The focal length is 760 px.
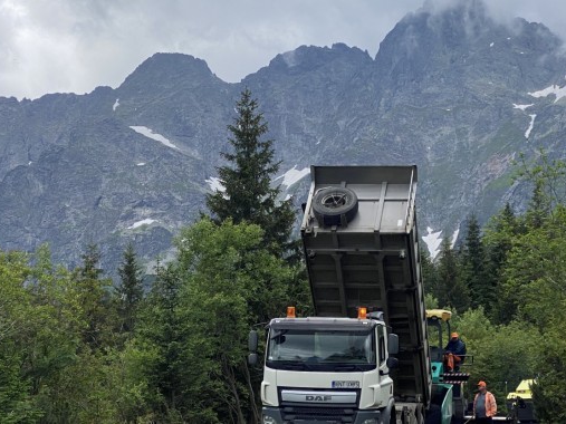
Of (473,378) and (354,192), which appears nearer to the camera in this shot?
(354,192)

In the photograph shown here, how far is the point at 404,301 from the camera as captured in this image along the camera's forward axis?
16.5 meters

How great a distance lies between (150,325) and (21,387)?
15.4 ft

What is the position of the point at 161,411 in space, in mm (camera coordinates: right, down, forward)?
(-4485, 7343, 27828)

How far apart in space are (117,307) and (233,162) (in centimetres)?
2701

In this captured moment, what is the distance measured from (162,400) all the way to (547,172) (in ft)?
53.3

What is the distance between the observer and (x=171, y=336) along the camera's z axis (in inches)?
1017

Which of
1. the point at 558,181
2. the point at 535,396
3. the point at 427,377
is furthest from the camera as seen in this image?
the point at 558,181

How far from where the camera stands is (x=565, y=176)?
28.8m

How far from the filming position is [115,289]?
57.9 m

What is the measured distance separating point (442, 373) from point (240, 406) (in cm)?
1577

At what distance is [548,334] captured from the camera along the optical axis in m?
23.0

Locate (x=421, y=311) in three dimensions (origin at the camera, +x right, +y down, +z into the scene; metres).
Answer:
(3.03, 2.19, 16.65)

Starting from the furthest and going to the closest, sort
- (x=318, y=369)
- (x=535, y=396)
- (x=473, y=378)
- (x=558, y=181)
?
(x=473, y=378)
(x=558, y=181)
(x=535, y=396)
(x=318, y=369)

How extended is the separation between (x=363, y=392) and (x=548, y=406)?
984 centimetres

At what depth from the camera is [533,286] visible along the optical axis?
26.8 metres

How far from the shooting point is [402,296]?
53.8 feet

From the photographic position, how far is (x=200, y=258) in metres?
29.9

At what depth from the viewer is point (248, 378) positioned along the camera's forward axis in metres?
30.5

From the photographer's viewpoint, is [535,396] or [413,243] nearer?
[413,243]

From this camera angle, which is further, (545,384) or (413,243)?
(545,384)

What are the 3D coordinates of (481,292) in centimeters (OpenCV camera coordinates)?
(1744, 711, 6683)

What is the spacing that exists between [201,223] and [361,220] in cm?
1459
